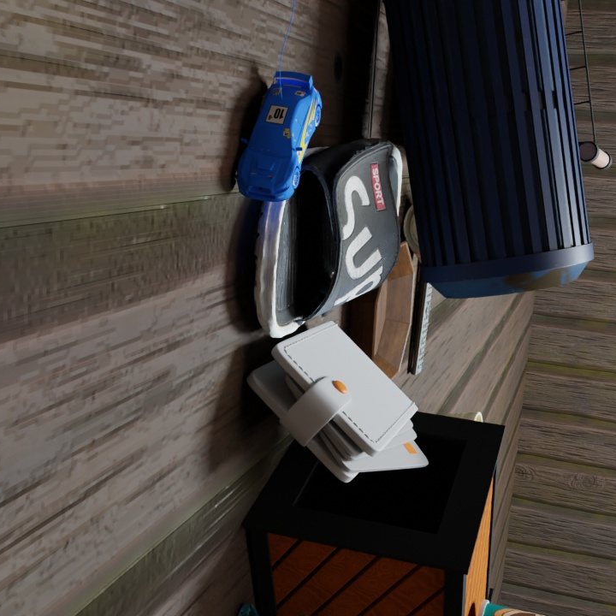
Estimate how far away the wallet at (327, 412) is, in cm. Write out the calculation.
Edge pixels: (292, 335), (422, 468)
Actual size parallel to the image plane ≈ 11.6 cm
Size in pixels = √((422 - 292)² + (468 - 335)²) = 186 px
Focal length ≈ 790 px
Distance from the camera = focal length · actual size / size in pixels = 790 · 11.6 / 186 = 49.3 cm
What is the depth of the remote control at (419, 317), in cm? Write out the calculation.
Edge pixels: (420, 263), (409, 374)
Actual size parallel to the image plane ≈ 12.6 cm
Size in pixels = √((420 - 409)² + (374 - 263)²) = 112 px
Distance from the camera = focal length · actual size / size in pixels = 790 · 12.6 / 112 = 88.9 cm
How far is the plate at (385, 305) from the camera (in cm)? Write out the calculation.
Edge pixels: (401, 244), (401, 366)
Actual size parallel to the image plane ≈ 10.7 cm
Size in pixels = 366 - 244 = 122 px
Distance from the camera = focal length · actual size / size in pixels = 790 · 10.7 / 122 = 69.3 cm
